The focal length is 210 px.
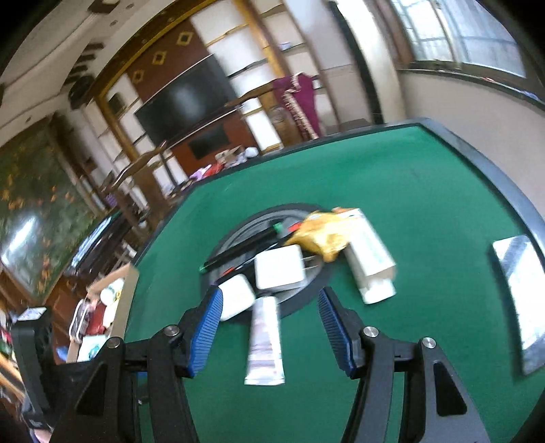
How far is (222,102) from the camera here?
70.50 inches

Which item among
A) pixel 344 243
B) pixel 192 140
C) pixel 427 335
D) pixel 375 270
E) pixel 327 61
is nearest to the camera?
pixel 427 335

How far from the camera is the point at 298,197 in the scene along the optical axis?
39.3cm

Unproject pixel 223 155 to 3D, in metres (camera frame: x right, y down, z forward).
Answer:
(-0.524, -0.935, 2.274)

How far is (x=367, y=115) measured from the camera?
175.7 centimetres

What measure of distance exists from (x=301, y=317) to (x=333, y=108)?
2128 millimetres

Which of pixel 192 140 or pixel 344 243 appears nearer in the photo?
pixel 344 243

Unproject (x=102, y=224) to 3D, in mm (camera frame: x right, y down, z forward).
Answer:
(-1650, -108, 1594)

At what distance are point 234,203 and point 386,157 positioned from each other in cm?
36.7

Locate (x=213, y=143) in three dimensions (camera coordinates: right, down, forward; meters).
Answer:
(-0.649, -1.070, 2.222)

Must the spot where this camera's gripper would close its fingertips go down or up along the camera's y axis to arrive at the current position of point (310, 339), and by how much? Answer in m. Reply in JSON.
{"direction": "down", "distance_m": 0.068}

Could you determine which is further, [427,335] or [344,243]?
[344,243]

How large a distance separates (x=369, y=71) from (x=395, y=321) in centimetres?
184.3

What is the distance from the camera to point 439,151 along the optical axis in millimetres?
309

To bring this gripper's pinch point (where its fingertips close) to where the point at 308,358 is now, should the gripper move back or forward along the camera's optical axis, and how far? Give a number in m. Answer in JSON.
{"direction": "forward", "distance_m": 0.046}

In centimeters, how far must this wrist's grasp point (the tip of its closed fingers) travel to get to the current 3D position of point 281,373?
10.7

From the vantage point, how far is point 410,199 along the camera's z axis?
262 millimetres

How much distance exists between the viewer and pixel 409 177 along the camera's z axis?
0.297 metres

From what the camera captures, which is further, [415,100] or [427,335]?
[415,100]

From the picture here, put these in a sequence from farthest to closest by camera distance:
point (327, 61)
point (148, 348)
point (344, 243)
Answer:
1. point (327, 61)
2. point (344, 243)
3. point (148, 348)

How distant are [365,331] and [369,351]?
0.41 inches

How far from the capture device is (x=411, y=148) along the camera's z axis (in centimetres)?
35.9

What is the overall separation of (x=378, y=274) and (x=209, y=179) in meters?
0.707

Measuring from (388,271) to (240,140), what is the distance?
2312 millimetres

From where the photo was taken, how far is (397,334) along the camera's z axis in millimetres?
151

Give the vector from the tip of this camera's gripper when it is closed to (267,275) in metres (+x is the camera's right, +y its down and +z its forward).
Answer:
(-0.003, 0.010, 0.112)

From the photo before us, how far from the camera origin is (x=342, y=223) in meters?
0.243
